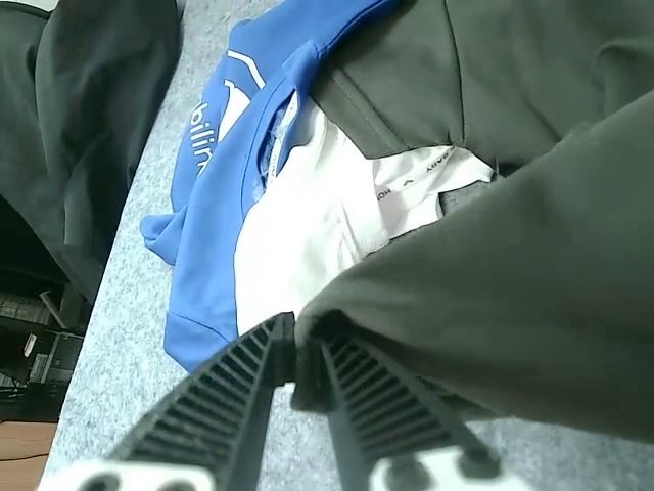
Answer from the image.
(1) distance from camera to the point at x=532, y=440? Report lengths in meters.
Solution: 0.179 m.
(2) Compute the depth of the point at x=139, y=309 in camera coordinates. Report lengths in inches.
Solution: Close to 13.9 in.
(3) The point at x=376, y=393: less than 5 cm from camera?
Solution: No
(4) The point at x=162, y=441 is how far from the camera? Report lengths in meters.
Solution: The depth is 0.084 m.
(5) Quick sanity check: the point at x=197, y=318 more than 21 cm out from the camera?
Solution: Yes
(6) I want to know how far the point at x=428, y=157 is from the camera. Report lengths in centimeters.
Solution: 21.7 cm, roughly.
